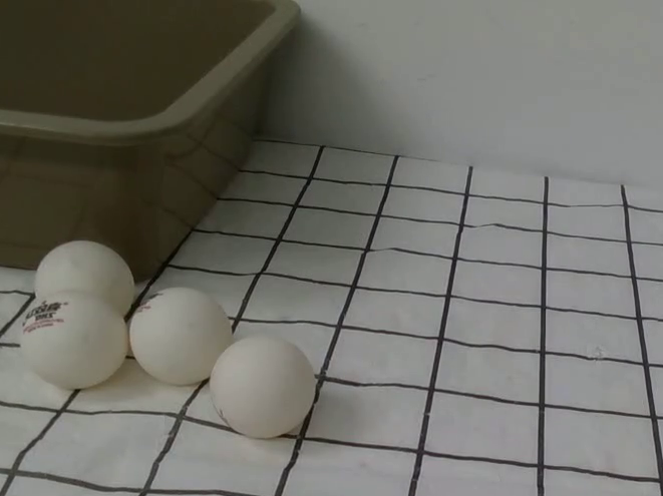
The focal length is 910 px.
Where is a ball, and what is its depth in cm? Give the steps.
Pixel: (262, 384)
Edge pixels: (216, 364), (308, 410)
Size in the image = √((308 − 216)² + (410 − 364)²) = 103 px
Real size ≈ 3.9 cm
Depth = focal length × real size / size in the image = 910 × 3.9 / 103 = 34.5 cm
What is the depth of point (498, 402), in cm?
38.8
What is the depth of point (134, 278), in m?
0.440
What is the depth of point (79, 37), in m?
0.551
